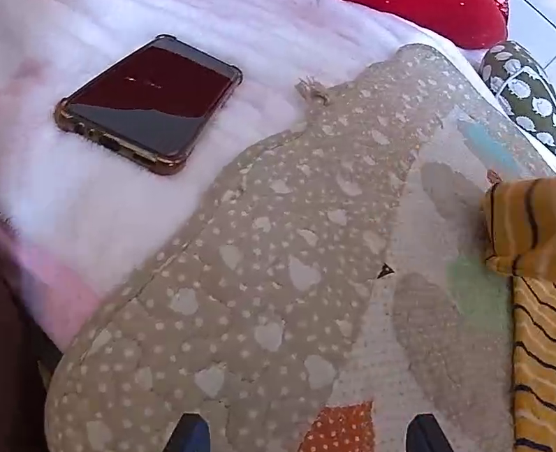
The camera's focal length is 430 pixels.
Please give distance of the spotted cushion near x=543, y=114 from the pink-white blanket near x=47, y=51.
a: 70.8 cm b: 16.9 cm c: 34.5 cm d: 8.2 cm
a
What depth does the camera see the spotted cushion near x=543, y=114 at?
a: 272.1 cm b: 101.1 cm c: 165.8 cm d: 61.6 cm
d
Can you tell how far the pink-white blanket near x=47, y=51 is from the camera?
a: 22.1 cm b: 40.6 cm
a
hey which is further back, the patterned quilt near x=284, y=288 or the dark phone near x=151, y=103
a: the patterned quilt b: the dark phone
b
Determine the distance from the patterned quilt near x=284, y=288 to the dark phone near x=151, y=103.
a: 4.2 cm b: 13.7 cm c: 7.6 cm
b
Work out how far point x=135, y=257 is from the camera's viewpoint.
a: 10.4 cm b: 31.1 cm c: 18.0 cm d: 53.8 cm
c
